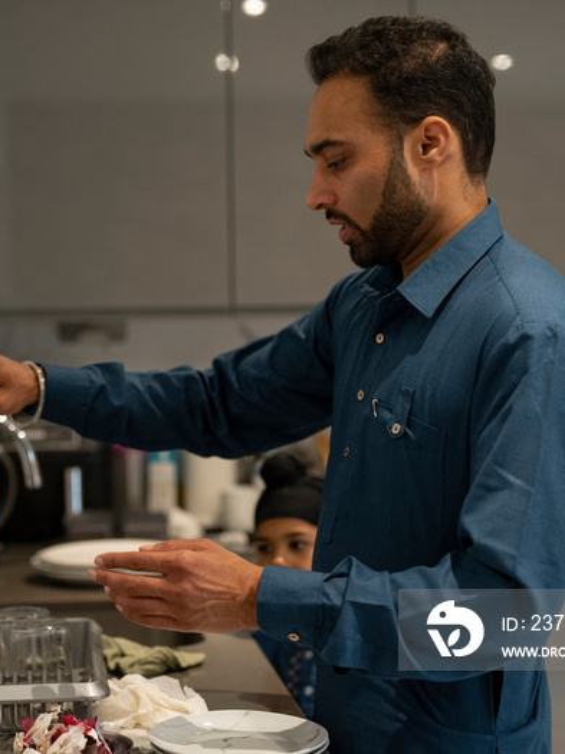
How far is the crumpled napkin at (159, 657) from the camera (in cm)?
147.4
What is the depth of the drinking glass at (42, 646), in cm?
133.7
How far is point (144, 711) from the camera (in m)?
1.222
